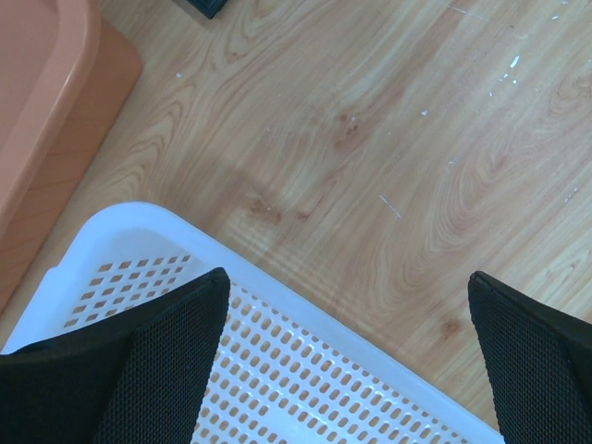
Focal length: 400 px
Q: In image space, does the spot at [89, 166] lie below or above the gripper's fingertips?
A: Above
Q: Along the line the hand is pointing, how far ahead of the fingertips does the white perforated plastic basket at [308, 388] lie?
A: 2.2 cm
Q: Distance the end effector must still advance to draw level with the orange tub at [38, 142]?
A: 7.6 cm
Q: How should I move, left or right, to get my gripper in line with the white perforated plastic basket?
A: Left
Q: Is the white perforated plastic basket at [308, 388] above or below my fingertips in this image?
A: Below
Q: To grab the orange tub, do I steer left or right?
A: Left
